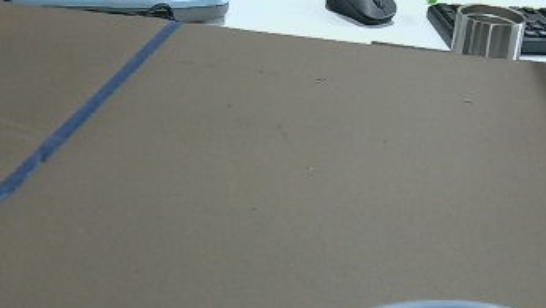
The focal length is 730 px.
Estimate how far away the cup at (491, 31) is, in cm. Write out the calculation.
Actual span ~ 5.4 cm
Opposite edges: (455, 27), (521, 35)
Span in the image = sqrt((521 - 455)**2 + (35 - 27)**2) = 66 px
Distance from the camera = focal length * actual span / span in the image = 730 * 5.4 / 66 = 59.7 cm
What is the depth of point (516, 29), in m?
0.587
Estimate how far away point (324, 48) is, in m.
0.548
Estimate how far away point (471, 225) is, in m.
0.357
